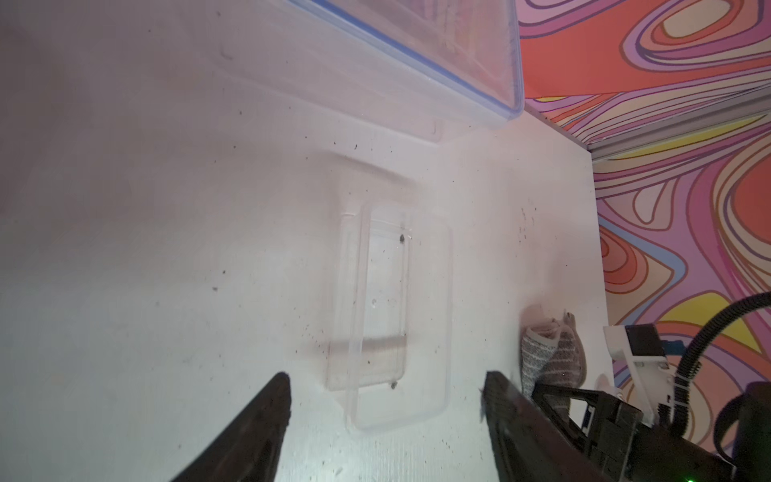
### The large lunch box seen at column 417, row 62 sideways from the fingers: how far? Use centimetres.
1.8 cm to the right, approximately.

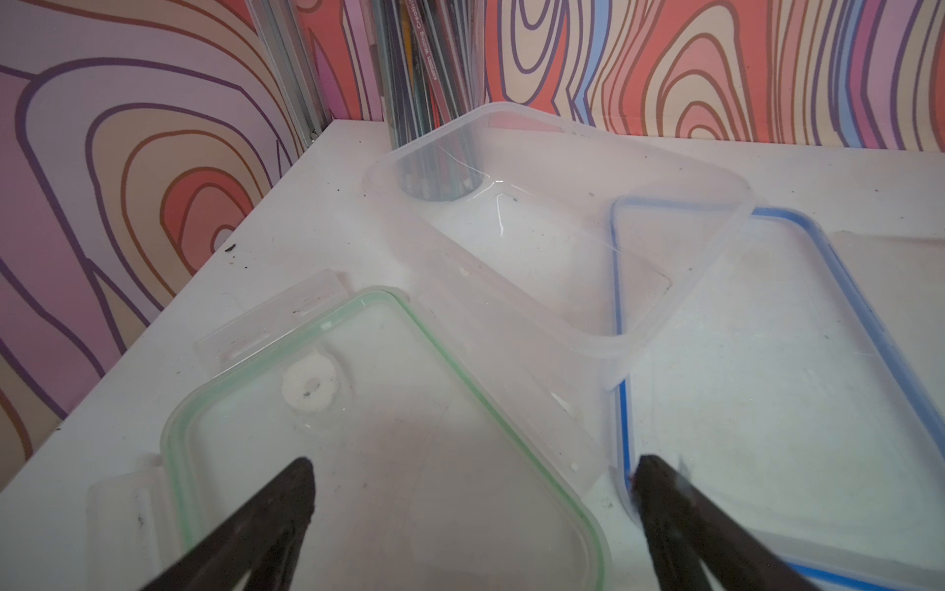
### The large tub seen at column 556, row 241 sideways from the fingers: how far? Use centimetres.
6.5 cm to the right, approximately.

